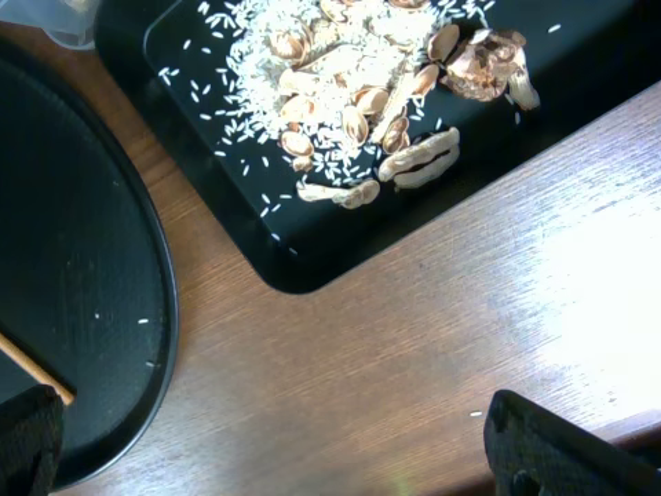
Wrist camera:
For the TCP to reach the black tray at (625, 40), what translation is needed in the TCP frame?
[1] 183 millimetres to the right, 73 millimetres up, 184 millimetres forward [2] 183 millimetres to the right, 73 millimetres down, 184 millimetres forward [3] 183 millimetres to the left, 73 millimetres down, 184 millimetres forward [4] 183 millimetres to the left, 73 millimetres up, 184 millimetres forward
1
